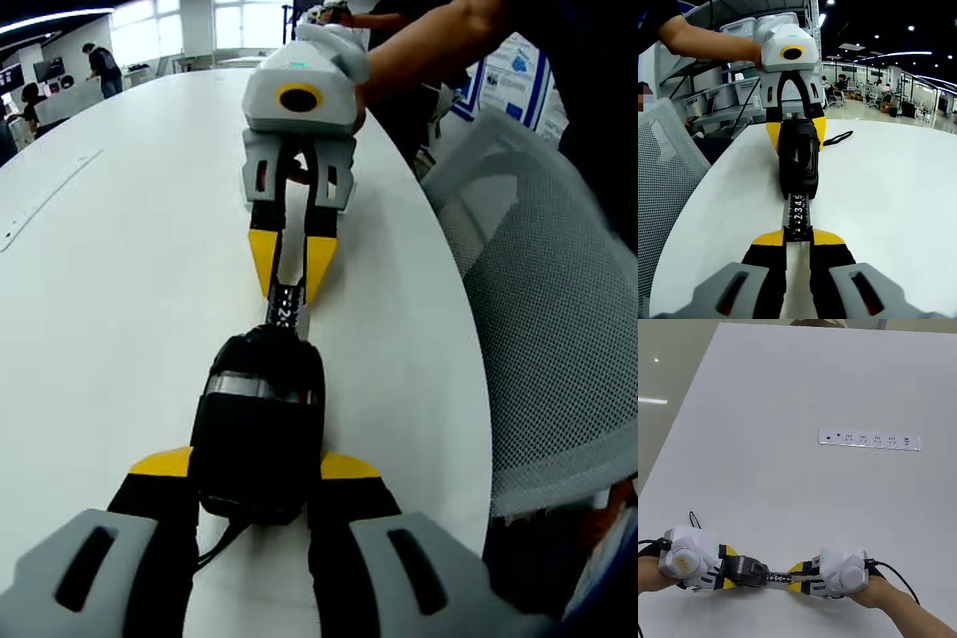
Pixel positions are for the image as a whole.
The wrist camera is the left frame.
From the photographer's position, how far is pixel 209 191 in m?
0.284

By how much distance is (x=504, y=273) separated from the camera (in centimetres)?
27.6

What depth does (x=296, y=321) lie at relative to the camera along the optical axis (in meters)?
0.184

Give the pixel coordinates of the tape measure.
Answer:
(258, 425)

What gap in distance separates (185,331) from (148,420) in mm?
68

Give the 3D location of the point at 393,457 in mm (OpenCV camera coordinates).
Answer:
(51, 86, 160)

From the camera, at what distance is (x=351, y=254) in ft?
0.833

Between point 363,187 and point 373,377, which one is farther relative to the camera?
point 363,187

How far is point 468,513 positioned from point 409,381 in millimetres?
111

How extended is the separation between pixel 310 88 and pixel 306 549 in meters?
0.264

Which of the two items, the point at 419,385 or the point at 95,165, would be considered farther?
the point at 95,165

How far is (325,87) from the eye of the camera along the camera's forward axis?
125mm

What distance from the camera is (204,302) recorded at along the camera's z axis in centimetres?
19.8

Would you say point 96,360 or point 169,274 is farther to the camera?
point 169,274

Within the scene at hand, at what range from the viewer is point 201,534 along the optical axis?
0.112 metres

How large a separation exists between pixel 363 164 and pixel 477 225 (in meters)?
0.191

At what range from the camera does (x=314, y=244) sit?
0.605 feet

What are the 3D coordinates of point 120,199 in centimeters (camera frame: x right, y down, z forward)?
(-23.6, -15.3, 26.1)
